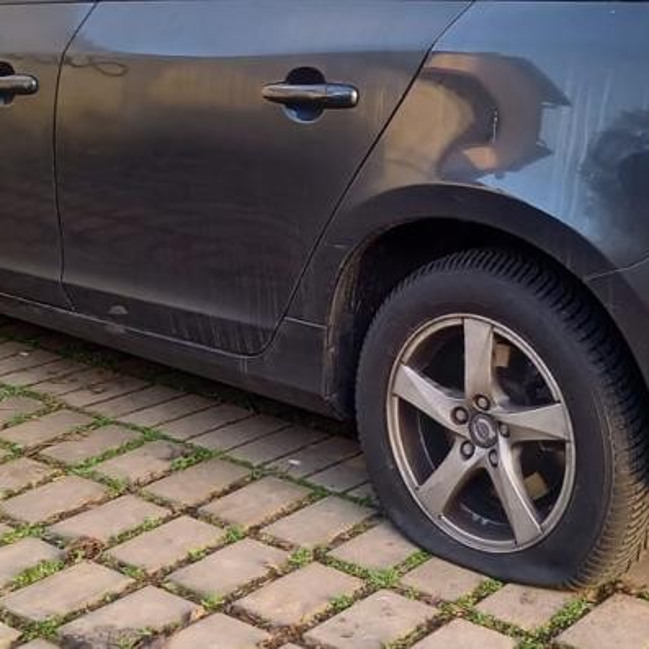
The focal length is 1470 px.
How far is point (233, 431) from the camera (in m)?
3.91
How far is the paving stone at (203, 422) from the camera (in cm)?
400.4
